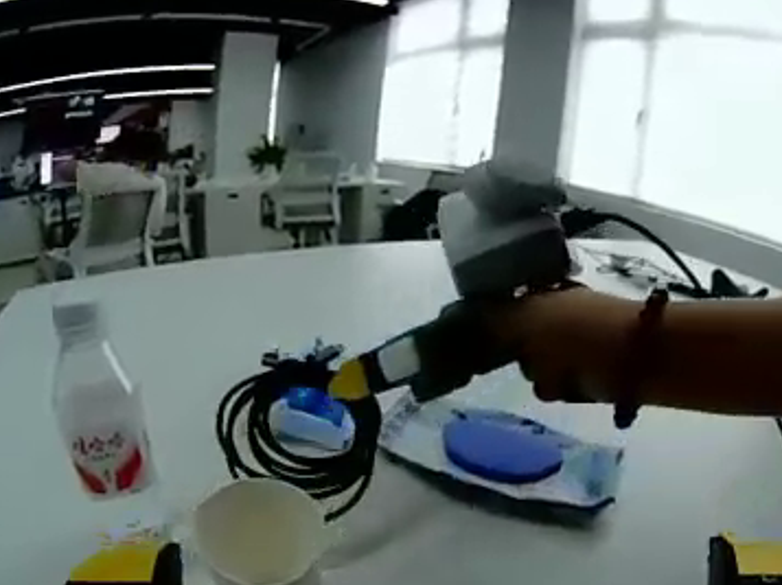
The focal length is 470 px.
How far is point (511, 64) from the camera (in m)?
2.90
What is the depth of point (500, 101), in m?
3.09
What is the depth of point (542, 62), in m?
2.68
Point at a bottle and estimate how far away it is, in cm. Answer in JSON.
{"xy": [95, 395], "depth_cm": 20.0}
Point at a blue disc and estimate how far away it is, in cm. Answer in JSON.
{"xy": [496, 445], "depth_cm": 40.0}
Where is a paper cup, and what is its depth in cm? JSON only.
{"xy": [261, 533], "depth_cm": 21.3}
